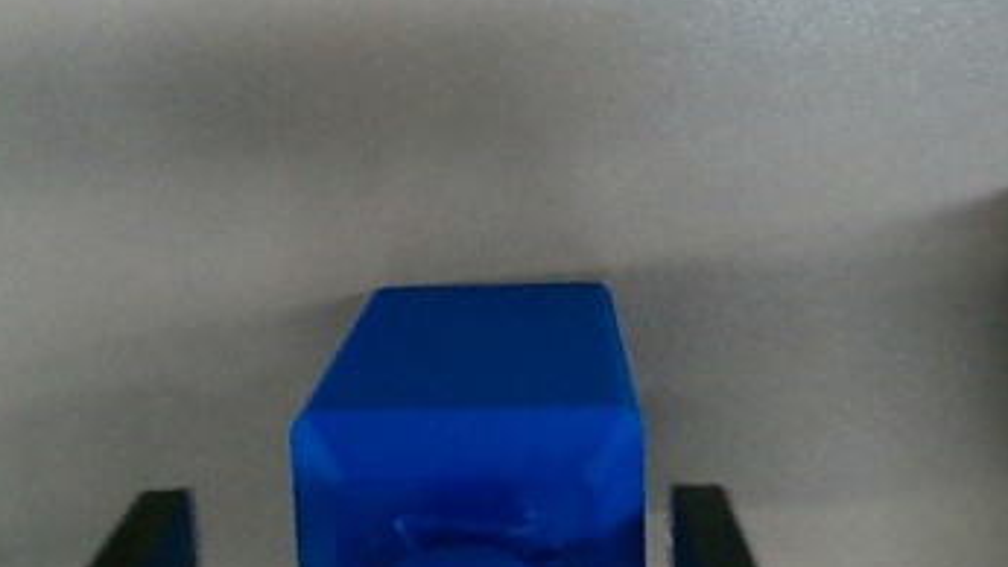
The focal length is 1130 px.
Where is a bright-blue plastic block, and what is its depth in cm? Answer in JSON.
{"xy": [471, 431], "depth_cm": 14.1}
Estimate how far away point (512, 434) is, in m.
0.141
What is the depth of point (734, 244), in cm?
21.0
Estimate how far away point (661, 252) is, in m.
0.210
